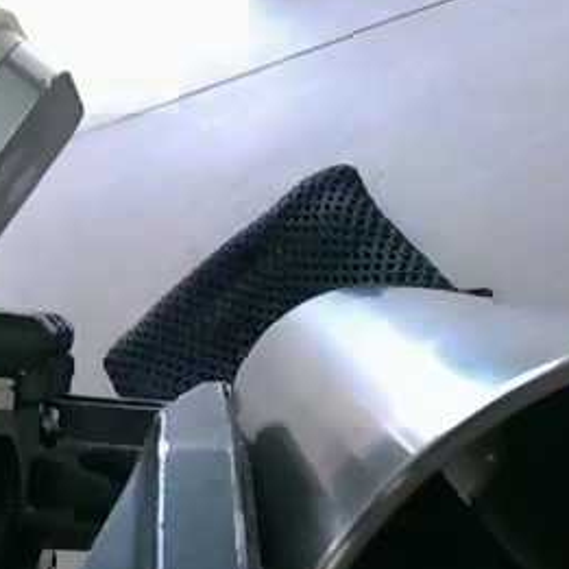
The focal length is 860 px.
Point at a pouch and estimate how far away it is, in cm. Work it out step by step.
Position in the image: (277, 271)
Opposite edges: (116, 341), (395, 227)
Apparent size = √((395 − 116)² + (341 − 227)²) = 301 px
True size ≈ 10.2 cm
Depth = focal length × true size ÷ apparent size = 860 × 10.2 ÷ 301 = 29.1 cm
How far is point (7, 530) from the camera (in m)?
0.147
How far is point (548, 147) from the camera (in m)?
0.233
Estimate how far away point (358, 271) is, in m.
0.251
